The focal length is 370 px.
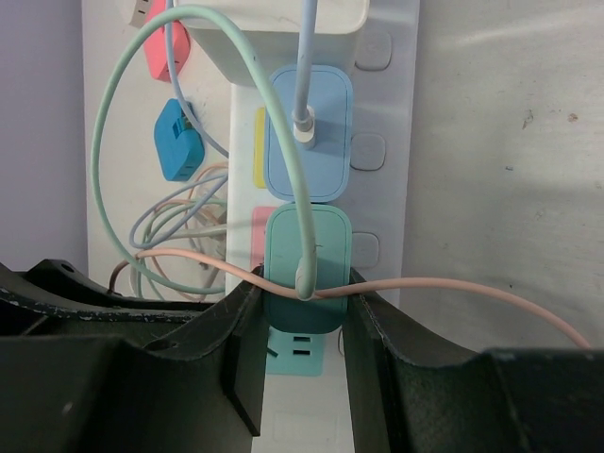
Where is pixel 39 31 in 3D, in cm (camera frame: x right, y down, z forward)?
(-40.7, -30.2, 55.3)

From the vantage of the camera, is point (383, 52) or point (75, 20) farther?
point (75, 20)

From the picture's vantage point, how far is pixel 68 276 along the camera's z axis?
195 millimetres

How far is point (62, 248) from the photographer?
0.627m

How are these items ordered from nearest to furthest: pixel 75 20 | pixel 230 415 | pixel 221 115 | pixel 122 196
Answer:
pixel 230 415, pixel 221 115, pixel 122 196, pixel 75 20

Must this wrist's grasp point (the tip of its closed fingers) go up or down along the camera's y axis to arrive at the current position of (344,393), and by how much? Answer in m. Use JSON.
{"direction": "down", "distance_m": 0.063}

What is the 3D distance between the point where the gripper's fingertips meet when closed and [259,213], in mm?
33

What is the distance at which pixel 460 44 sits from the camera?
16.1 cm

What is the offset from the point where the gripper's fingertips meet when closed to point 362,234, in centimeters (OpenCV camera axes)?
(2.5, -1.7, 1.5)

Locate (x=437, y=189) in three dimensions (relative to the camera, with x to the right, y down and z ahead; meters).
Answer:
(0.060, -0.020, 0.173)

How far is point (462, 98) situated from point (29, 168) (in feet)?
2.149

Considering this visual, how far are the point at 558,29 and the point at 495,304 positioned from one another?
109 mm

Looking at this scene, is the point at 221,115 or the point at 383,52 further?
the point at 221,115

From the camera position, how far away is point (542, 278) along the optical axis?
0.475 ft

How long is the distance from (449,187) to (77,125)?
64.6 cm

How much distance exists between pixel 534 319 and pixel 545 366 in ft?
0.445

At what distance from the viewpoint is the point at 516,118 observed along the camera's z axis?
147 mm

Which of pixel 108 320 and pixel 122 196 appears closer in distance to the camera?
pixel 108 320

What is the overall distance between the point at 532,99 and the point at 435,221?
0.063 m

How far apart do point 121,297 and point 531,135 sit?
0.210 m

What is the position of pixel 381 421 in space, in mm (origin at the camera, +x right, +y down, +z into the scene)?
(13, 35, 69)

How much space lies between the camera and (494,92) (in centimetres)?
15.2

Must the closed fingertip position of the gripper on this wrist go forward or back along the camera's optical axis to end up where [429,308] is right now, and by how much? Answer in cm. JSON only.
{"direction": "forward", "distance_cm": 3.1}

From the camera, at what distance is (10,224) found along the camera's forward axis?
572 millimetres

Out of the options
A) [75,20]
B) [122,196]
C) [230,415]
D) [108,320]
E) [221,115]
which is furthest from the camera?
[75,20]

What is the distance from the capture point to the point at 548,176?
14.1 cm

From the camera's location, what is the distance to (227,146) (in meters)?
0.295
